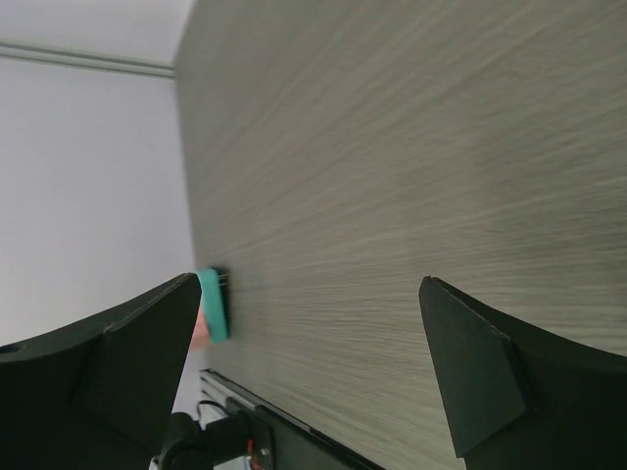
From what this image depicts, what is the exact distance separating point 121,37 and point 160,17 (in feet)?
0.36

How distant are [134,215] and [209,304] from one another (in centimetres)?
32.9

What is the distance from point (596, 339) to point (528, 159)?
0.10 m

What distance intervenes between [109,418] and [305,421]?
0.42 m

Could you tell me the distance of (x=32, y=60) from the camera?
778mm

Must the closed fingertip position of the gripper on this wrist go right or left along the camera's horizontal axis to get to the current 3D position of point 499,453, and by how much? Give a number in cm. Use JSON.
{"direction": "right", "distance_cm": 4.4}

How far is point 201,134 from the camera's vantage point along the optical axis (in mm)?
738

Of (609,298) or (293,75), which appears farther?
(293,75)

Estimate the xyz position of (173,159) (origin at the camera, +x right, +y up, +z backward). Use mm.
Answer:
(-329, 176, -891)

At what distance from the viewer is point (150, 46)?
832 millimetres

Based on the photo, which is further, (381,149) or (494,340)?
(381,149)

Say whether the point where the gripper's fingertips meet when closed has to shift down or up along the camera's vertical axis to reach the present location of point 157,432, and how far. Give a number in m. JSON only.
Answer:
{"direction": "down", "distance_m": 0.040}

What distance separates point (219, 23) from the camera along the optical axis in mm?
597

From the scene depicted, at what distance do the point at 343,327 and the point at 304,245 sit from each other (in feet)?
0.34

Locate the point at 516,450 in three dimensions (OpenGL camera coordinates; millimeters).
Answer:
(42, -45, -78)

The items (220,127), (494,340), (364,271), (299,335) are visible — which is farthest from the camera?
(220,127)

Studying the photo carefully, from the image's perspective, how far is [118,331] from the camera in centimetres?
8.8

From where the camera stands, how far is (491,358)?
0.288 feet

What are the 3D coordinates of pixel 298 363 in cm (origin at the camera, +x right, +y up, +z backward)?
(-2.0, -15.5, -46.0)

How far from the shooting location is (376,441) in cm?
34.0

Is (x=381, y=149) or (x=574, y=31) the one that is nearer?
(x=574, y=31)

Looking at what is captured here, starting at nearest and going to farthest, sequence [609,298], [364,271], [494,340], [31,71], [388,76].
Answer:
1. [494,340]
2. [609,298]
3. [388,76]
4. [364,271]
5. [31,71]

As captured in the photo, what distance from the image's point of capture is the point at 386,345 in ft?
1.04

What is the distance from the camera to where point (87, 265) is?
785 mm

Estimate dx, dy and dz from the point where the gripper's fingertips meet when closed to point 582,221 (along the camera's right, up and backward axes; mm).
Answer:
(132, 24, -34)

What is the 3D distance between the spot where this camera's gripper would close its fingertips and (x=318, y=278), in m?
0.25

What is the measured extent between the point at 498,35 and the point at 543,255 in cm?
12.3
